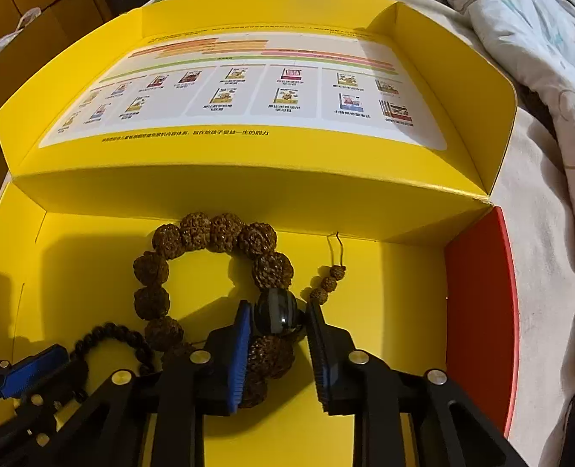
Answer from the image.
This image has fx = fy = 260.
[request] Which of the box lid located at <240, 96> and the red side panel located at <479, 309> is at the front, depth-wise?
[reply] The red side panel is nearer the lens.
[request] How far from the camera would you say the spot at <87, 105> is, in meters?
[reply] Somewhere near 0.150 m.
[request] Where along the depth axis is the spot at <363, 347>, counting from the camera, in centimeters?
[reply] Close to 12.0 cm.
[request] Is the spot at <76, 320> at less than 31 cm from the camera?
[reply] Yes
